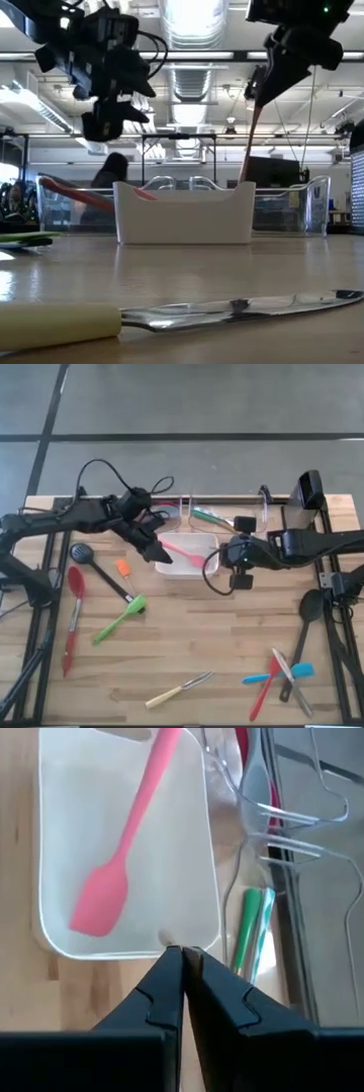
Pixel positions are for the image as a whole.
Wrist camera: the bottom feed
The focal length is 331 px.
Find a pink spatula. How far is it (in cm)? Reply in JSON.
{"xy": [105, 895], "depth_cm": 28.8}
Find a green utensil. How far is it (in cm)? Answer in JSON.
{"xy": [251, 925], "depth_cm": 37.8}
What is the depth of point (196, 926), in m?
0.276
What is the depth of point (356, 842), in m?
2.132
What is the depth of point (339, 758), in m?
2.224
